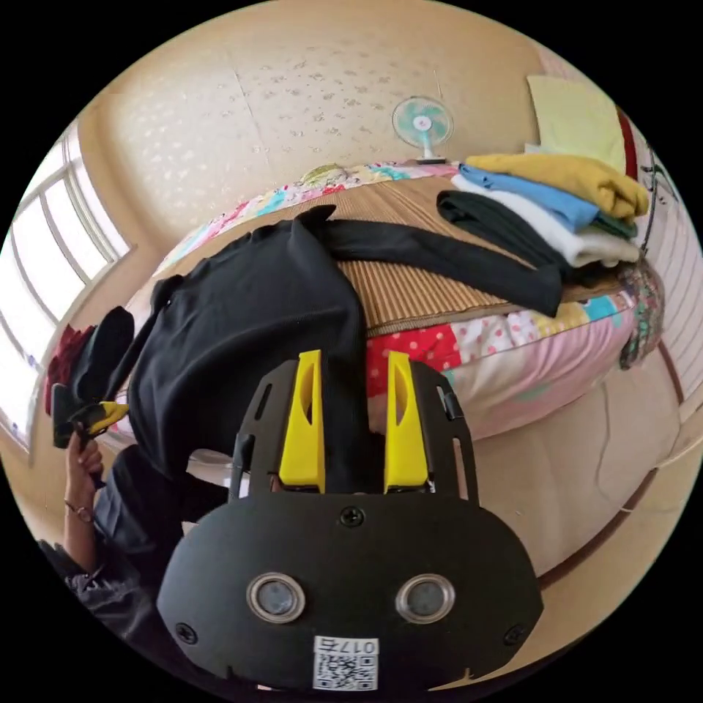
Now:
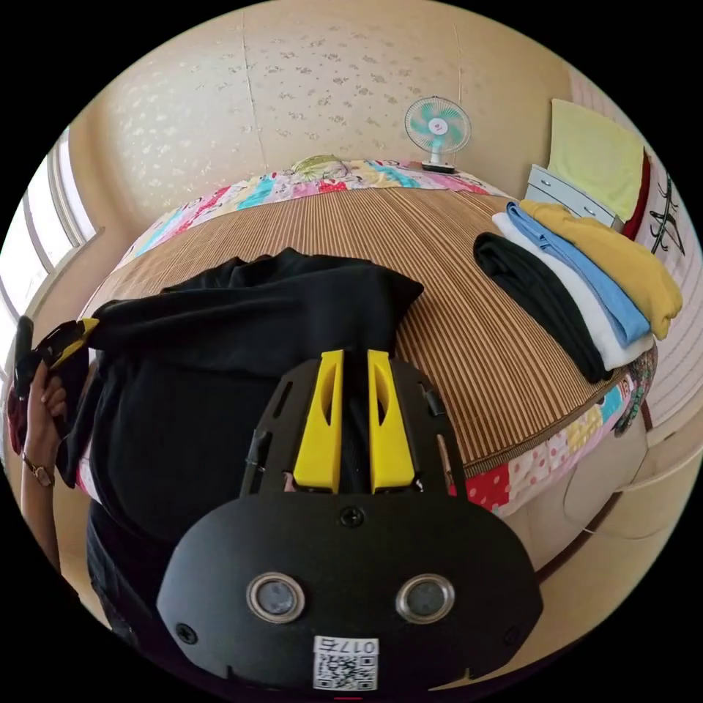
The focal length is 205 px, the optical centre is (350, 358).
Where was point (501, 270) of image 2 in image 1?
[461, 216]
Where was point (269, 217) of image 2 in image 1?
[280, 218]
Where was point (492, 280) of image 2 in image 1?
[455, 226]
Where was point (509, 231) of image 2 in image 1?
[464, 185]
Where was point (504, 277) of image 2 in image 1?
[465, 221]
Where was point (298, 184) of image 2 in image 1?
[306, 192]
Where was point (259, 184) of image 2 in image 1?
[273, 197]
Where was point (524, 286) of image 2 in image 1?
[481, 223]
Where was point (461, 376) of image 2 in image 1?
[407, 279]
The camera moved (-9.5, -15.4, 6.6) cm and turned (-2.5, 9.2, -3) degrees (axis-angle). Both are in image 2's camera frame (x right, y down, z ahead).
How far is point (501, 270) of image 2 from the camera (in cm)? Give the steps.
Same point in image 1: (461, 216)
Lens distortion: too large to triangulate
Depth ≈ 32.8 cm
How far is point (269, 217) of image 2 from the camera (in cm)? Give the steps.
Same point in image 1: (280, 218)
Lens distortion: too large to triangulate
Depth ≈ 57.3 cm
